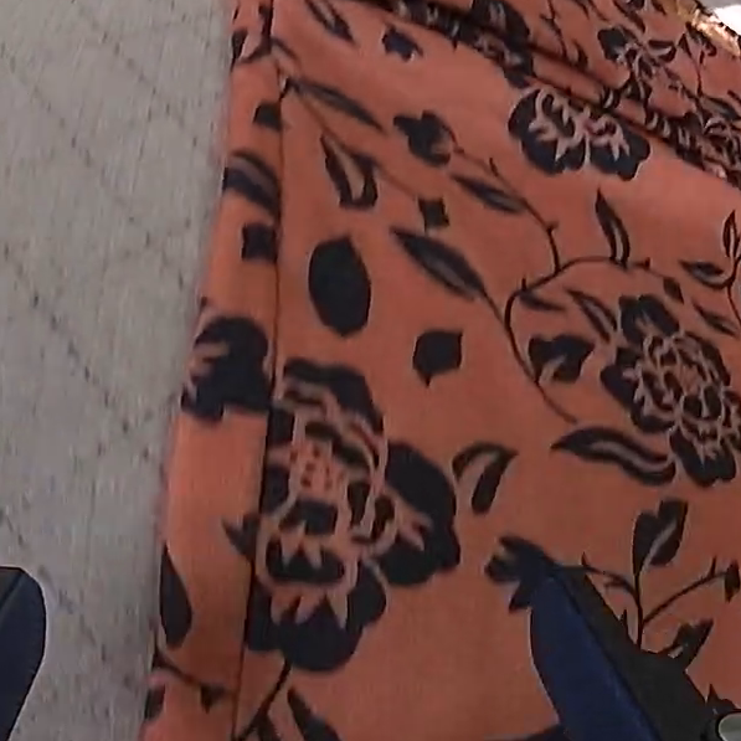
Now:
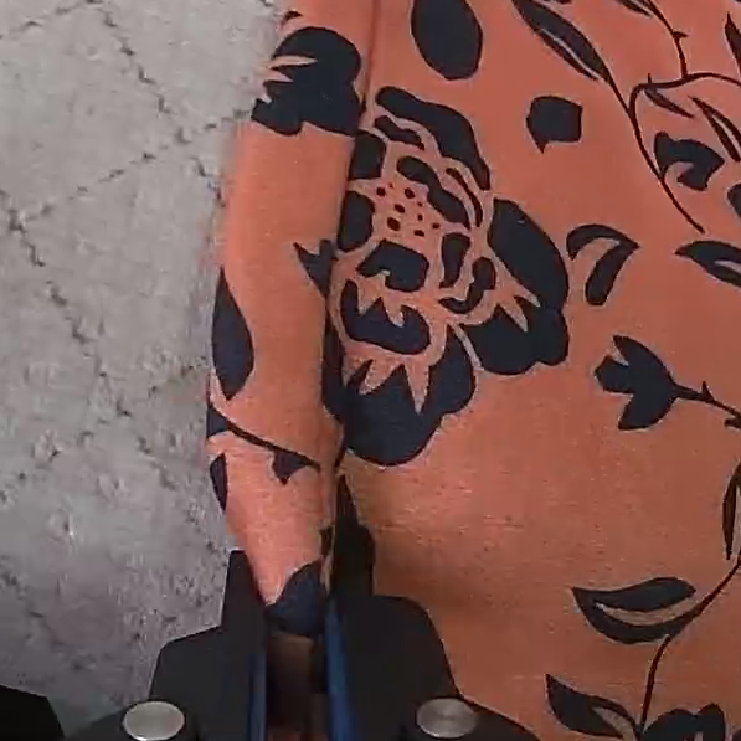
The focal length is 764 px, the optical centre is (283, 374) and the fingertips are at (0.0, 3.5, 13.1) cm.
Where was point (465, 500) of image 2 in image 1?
[386, 690]
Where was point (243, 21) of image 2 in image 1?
[166, 309]
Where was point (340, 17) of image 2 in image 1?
[248, 300]
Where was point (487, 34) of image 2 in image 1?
[375, 280]
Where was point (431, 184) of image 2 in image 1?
[334, 440]
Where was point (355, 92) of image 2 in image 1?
[265, 372]
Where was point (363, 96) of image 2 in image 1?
[272, 374]
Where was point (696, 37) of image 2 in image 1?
[567, 224]
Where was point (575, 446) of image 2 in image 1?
[474, 631]
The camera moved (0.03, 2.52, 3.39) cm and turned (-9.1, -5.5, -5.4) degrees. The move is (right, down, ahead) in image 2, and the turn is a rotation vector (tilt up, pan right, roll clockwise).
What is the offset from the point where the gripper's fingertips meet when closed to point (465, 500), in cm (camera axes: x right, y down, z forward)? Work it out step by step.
Match in image 1: (386, 690)
Lens distortion: too large to triangulate
Depth ~ 12.9 cm
Right of the camera = (x - centre x) * depth / focal length = (465 - 283) * 12.9 / 764 = 3.1 cm
Down from the camera = (y - centre y) * depth / focal length = (500 - 374) * 12.9 / 764 = 2.1 cm
Offset = (right, down, depth) - fingertips = (3.1, 2.1, 12.9) - (0.0, 3.5, 13.1) = (3.1, -1.4, -0.2) cm
Would closing now pinch that exact spot? maybe
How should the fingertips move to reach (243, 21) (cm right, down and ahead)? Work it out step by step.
Match in image 1: (166, 309)
Lens distortion: too large to triangulate
Depth ~ 14.2 cm
Right of the camera ~ -0.8 cm
Down from the camera ~ -7.1 cm
Offset = (right, down, depth) - fingertips = (-0.8, -7.1, 14.2) - (0.0, 3.5, 13.1) = (-0.8, -10.6, 1.1) cm
Would closing now pinch that exact spot? no
